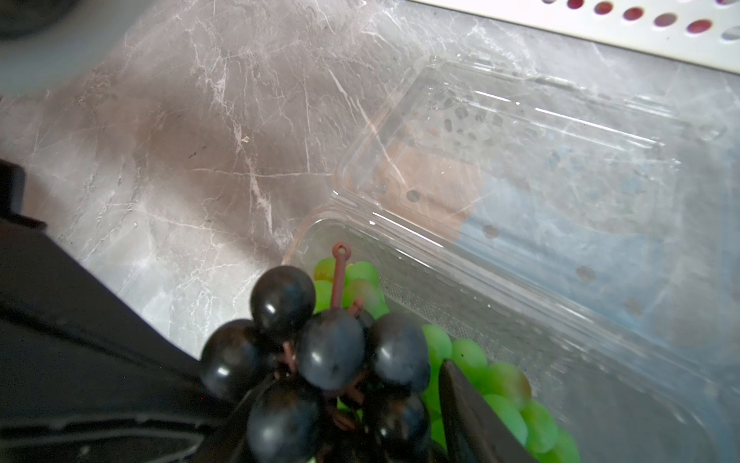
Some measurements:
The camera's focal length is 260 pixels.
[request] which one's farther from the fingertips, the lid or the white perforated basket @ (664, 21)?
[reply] the white perforated basket
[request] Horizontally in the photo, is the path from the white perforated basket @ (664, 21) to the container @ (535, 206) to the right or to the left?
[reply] left
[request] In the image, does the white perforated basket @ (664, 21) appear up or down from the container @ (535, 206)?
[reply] up
